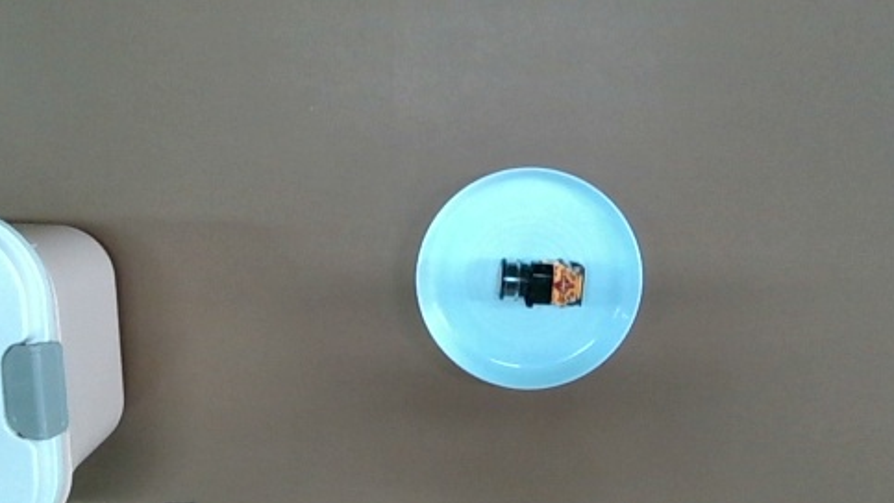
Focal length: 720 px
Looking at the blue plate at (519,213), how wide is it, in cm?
around 18.3 cm

